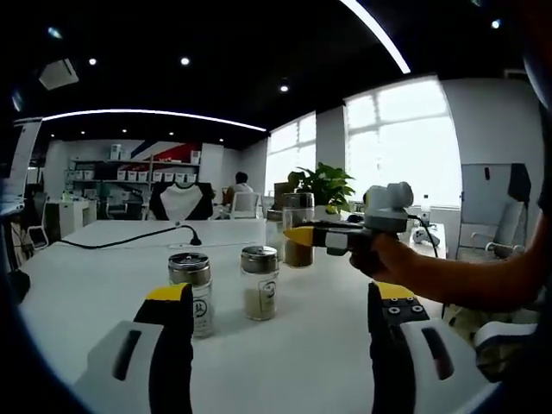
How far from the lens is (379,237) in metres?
0.218

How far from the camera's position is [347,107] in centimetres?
256.7

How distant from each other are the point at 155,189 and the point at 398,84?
3090 mm

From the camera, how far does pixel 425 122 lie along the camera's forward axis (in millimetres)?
1561

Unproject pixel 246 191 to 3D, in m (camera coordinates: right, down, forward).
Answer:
(-0.570, -0.241, 2.825)

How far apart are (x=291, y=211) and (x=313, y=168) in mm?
3052

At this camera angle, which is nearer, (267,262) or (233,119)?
(267,262)

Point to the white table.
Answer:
(293, 366)

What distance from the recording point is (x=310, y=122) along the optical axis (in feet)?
10.762

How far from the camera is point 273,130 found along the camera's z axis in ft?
13.842

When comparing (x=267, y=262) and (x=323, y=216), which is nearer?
(x=267, y=262)

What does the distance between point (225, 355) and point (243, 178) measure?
2916mm

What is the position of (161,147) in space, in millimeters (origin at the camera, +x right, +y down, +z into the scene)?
(-3419, -1679, 4118)

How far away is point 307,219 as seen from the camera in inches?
11.18

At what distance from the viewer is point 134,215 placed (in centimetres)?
323.2

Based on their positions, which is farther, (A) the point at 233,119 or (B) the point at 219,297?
(A) the point at 233,119

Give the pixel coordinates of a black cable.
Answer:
(121, 242)

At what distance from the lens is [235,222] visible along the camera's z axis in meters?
1.029

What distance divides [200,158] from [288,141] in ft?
8.618
